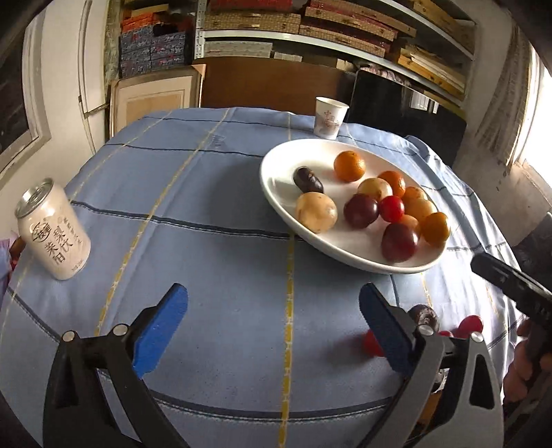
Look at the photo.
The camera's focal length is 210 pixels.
The camera is separated from the surface at (184, 218) by 0.217 m.
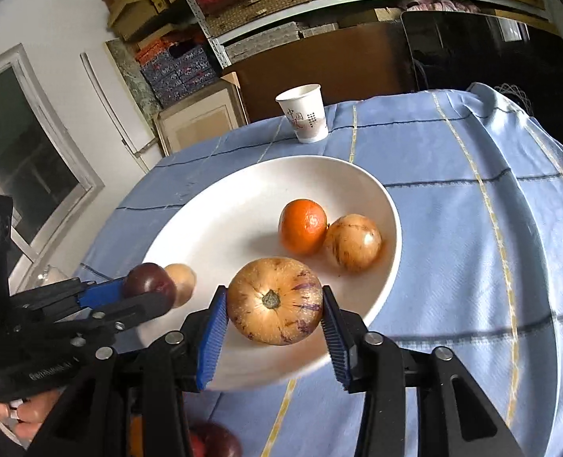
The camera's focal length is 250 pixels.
The camera is separated from the surface at (461, 142) by 0.250 m.
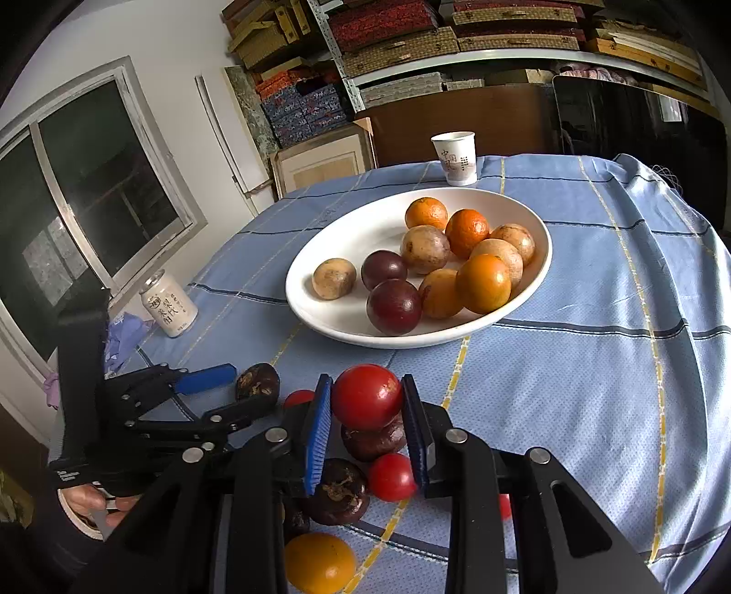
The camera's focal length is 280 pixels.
The camera is separated from the surface at (404, 103) by 1.013 m.
